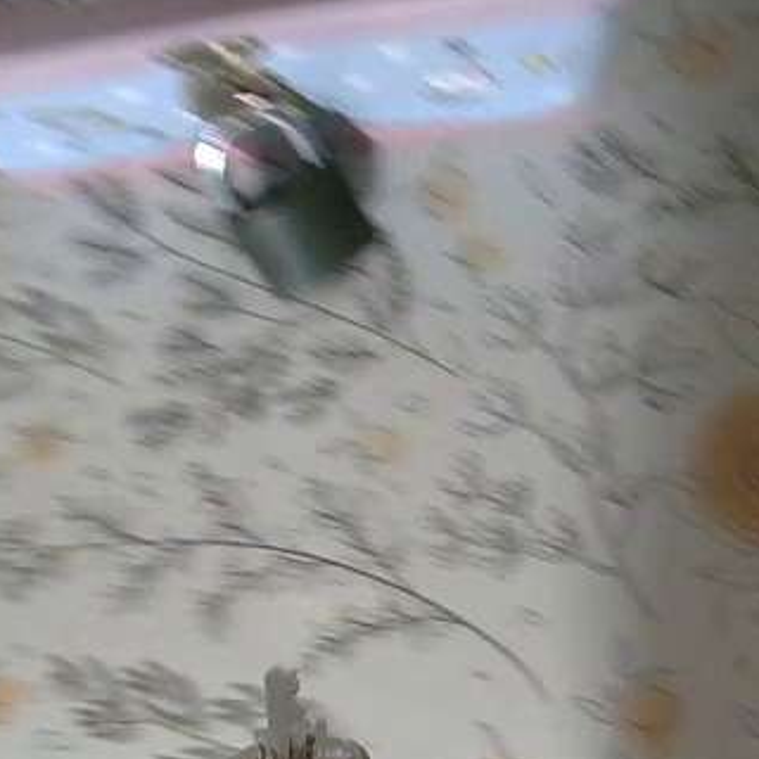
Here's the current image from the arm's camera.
Would swinging the camera right bring the pastel cartoon-printed tin box at (5, 22) closer to the middle of the image?
A: no
B: yes
A
If the pastel cartoon-printed tin box at (5, 22) were pushed directly toward the centre of the photo, which way would it move in the image, left or right?
A: right
B: left
A
